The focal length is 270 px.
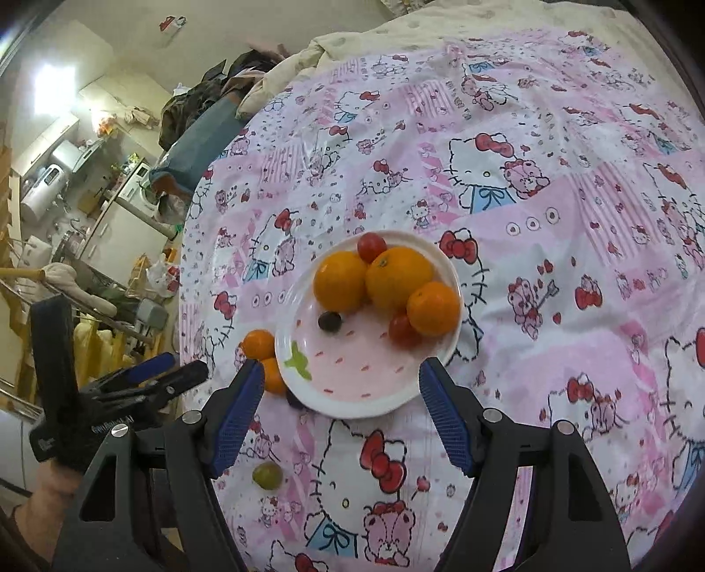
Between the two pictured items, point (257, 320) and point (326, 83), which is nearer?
point (257, 320)

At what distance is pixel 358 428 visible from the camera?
0.224 m

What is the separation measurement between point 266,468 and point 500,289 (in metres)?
0.279

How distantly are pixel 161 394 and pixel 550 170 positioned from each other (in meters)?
0.390

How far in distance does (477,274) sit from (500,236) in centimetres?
4.6

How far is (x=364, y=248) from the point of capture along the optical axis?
271 mm

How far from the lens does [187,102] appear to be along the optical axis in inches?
25.35

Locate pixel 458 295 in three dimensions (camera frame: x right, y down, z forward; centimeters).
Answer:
(9.6, 0.2, 20.9)

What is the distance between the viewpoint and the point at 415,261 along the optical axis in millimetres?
228

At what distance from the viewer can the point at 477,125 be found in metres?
0.285

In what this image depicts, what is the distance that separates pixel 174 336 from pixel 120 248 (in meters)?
1.208

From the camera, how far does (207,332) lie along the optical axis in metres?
0.362

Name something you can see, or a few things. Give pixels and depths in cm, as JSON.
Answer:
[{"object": "red cherry tomato", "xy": [371, 247], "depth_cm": 26.8}, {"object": "smaller mandarin", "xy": [434, 308], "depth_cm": 19.4}, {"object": "white plate", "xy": [352, 396], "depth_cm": 23.3}, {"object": "dark grape", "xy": [329, 321], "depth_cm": 28.3}]

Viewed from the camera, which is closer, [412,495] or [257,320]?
[412,495]

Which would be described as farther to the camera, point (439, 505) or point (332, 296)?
point (332, 296)

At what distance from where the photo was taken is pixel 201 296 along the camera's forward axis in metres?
0.450

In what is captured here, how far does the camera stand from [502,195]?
235mm

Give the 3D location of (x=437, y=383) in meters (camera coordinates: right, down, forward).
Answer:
(0.036, 0.034, 0.095)
